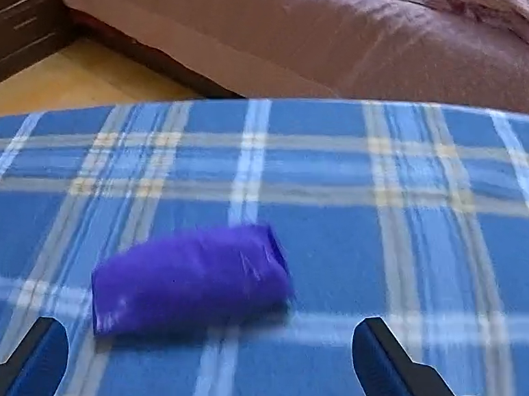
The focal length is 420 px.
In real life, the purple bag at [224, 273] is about 6.9 cm long.
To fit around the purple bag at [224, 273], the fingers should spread 3.5 cm.
